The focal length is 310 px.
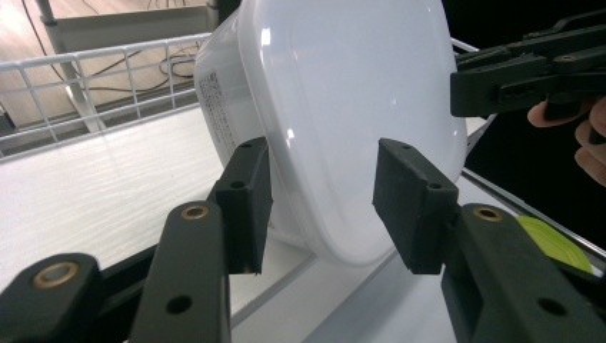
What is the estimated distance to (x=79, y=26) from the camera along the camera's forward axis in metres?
1.308

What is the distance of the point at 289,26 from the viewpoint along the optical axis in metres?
0.133

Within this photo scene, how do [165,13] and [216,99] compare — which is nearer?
[216,99]

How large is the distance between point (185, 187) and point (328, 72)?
10.6 cm

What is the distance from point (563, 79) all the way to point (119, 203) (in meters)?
0.244

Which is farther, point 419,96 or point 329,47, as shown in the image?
point 419,96

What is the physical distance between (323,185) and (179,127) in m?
0.129

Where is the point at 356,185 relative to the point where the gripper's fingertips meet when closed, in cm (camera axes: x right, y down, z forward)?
(1.7, 0.5, 4.5)

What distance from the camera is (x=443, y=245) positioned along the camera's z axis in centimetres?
8.3

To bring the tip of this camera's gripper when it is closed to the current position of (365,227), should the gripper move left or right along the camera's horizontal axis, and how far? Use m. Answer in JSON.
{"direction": "right", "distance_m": 0.022}

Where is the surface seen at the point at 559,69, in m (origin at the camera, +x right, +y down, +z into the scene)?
(0.132, -0.053, 0.159)

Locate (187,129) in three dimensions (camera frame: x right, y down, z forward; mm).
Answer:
(-82, -30, 220)

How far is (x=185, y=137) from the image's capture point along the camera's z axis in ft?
0.700

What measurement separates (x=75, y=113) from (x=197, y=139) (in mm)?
1607

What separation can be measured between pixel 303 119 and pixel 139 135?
0.131m

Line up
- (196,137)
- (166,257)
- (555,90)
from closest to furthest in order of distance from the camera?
(166,257)
(555,90)
(196,137)

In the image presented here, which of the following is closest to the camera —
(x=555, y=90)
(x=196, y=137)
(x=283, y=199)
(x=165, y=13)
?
(x=283, y=199)

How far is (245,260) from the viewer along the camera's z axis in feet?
0.276

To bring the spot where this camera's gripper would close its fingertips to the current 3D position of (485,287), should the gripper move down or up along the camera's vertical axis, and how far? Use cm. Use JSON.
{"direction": "down", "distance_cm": 2.1}

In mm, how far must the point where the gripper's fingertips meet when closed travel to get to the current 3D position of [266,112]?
41

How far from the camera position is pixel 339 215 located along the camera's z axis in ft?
0.489

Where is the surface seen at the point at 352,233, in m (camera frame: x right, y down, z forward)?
(0.024, 0.031, 0.153)

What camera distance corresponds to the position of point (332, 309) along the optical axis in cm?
33.1

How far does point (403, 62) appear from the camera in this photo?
0.579 feet

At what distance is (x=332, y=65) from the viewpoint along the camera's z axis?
148 mm

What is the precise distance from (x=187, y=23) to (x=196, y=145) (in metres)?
1.537

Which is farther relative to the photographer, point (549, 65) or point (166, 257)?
point (549, 65)
